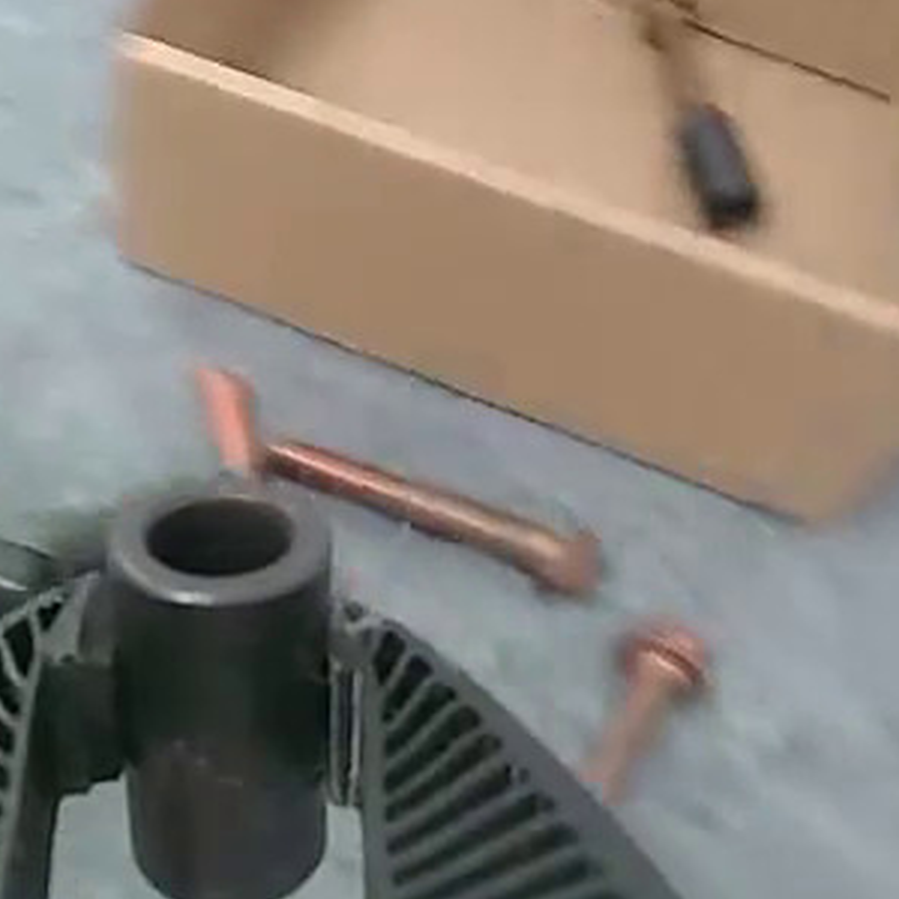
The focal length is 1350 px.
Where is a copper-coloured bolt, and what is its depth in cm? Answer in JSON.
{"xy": [223, 391], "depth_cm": 31.9}
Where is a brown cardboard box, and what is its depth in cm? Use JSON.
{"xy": [397, 142], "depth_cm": 28.8}
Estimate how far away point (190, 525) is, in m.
0.129
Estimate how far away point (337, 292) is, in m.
0.327
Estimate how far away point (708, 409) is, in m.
0.305
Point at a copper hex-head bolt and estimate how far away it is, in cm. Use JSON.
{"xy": [663, 654], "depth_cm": 28.2}
